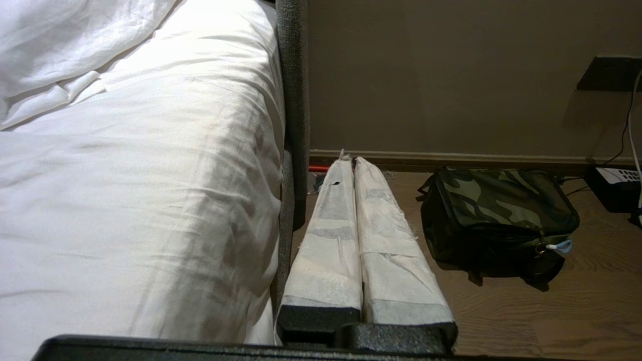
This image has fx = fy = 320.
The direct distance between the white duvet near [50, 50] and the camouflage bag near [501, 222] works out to 32.7 inches.
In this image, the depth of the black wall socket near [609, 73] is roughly 32.8 inches.
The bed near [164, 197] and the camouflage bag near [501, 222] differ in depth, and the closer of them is the bed.
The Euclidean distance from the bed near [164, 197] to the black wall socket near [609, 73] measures 42.9 inches.
